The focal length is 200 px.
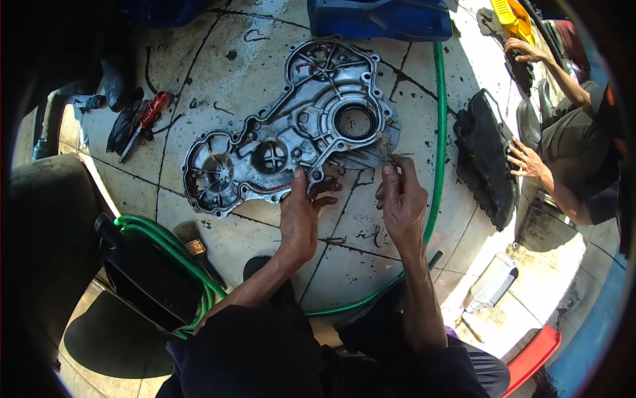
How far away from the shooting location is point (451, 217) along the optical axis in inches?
18.83

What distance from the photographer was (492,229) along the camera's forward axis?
0.536 m

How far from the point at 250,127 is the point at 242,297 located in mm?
275

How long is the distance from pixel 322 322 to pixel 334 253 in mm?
258

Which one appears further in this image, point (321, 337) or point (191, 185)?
point (321, 337)

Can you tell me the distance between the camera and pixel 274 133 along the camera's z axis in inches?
12.30

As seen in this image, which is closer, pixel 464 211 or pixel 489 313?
pixel 464 211

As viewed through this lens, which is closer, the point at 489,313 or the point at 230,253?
the point at 230,253

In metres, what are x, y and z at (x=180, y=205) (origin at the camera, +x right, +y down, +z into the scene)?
(-0.297, -0.003, 0.353)

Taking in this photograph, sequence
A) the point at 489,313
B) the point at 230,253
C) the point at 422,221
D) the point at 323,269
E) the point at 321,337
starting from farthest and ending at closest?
the point at 489,313, the point at 321,337, the point at 323,269, the point at 230,253, the point at 422,221

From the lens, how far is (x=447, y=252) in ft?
1.724

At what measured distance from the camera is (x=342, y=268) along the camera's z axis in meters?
0.471

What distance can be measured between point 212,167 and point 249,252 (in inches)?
7.65

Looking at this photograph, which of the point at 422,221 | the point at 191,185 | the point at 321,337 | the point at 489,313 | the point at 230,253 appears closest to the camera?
the point at 422,221

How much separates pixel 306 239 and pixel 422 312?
9.28 inches

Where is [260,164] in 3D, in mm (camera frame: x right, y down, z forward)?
(-105, -72, 332)

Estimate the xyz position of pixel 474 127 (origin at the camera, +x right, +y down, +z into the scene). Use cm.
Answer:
(37.1, -19.3, 36.5)

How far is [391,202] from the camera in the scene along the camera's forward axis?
280 millimetres

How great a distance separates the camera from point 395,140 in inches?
12.02

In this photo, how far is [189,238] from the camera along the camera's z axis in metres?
0.352

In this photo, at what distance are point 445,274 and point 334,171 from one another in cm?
51.4

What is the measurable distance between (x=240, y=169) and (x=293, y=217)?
129 mm

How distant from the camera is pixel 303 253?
0.950 ft
